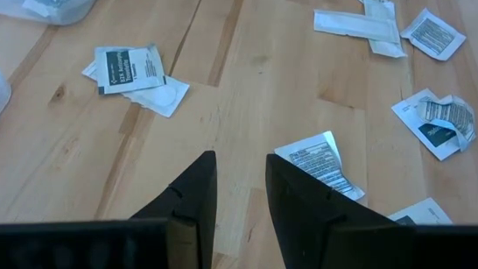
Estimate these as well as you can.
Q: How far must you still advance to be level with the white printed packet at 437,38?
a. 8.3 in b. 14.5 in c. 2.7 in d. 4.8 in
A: a. 8.3 in
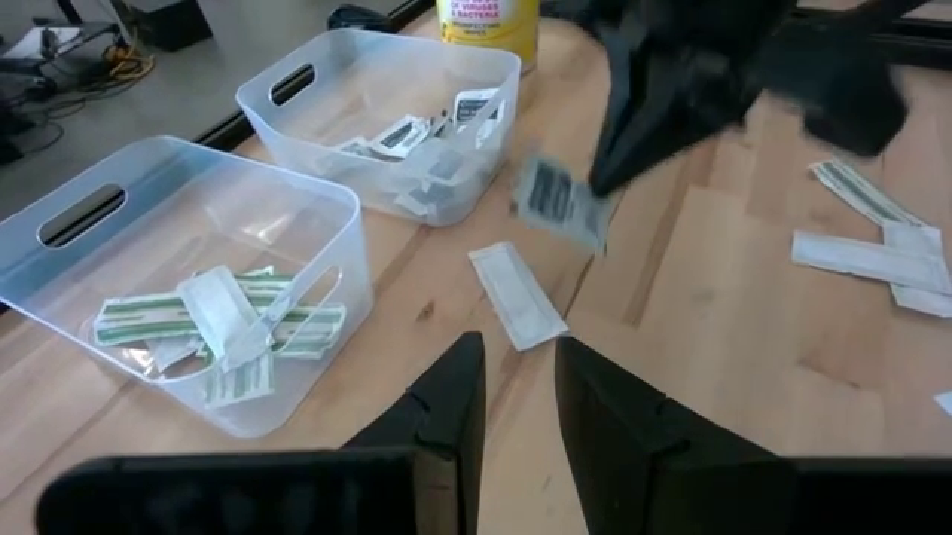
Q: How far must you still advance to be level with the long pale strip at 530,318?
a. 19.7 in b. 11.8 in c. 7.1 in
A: c. 7.1 in
